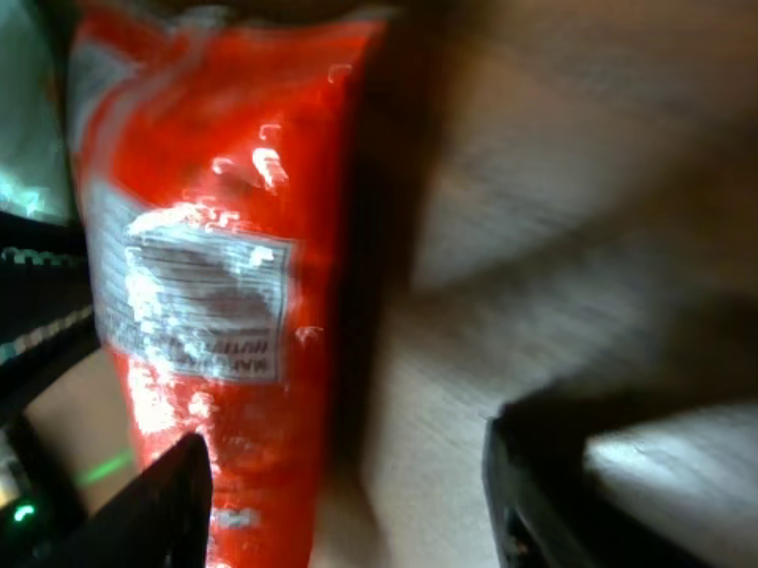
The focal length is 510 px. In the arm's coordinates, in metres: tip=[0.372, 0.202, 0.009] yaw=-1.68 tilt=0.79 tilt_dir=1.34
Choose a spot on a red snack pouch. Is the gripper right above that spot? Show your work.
Red snack pouch: at (212, 104)
Spot straight below the gripper: (411, 419)
Error right in the picture ≈ -0.024 m
Error up in the picture ≈ 0.064 m
Picture right, in the arm's axes = (cos(yaw), sin(yaw)) = (cos(-1.68), sin(-1.68)) = (-0.109, -0.994)
Picture up, in the arm's axes = (-sin(yaw), cos(yaw)) = (0.994, -0.109)
Move = error right * picture right + error up * picture up = -0.024 * (-0.109, -0.994) + 0.064 * (0.994, -0.109) = (0.066, 0.017) m
New position = tip + move = (0.372, 0.202) + (0.066, 0.017) = (0.438, 0.219) m
Length of the move = sqrt(0.066^2 + 0.017^2) = 0.068 m
Lined up (within 0.02 m)? 0.068 >= 0.02, so no
